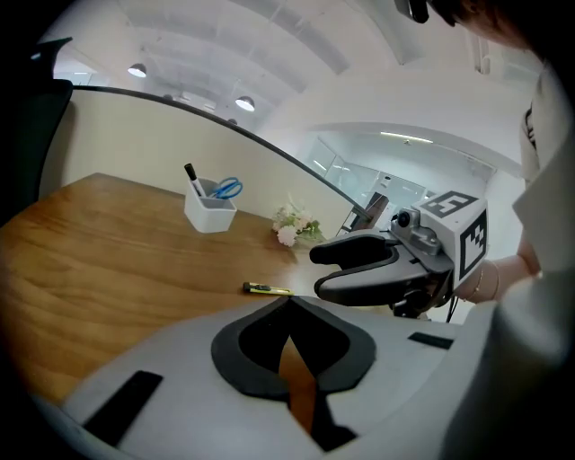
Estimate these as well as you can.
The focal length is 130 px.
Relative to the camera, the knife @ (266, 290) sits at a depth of 0.210 meters.
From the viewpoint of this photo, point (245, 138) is 0.406 meters away.
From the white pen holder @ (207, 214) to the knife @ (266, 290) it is 0.190 meters.
